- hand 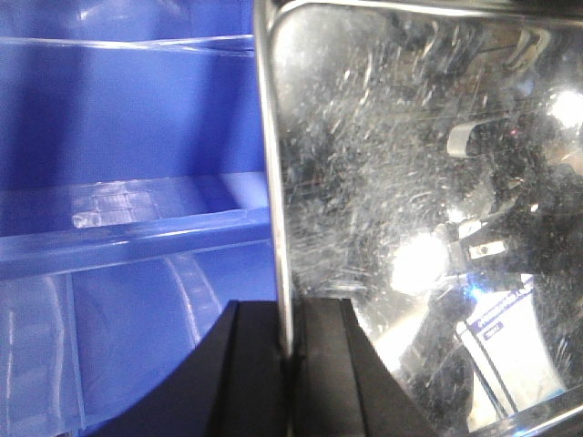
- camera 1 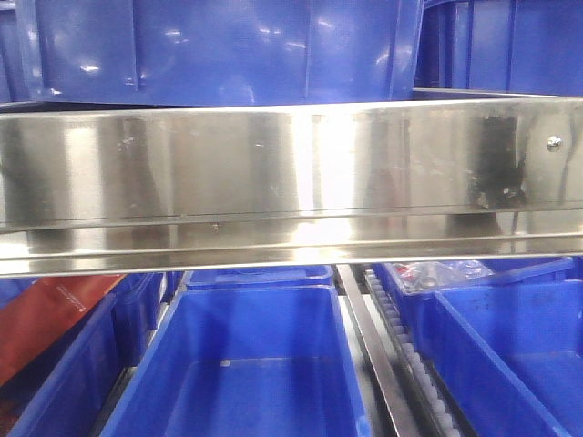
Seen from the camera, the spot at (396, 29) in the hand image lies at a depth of 149 millimetres.
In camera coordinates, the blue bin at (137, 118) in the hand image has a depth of 499 millimetres.
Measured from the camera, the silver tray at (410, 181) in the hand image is 155 millimetres away.
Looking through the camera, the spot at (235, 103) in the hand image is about 543 millimetres away.
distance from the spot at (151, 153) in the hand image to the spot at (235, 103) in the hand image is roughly 116 millimetres
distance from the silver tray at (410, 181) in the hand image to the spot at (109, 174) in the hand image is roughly 438 millimetres
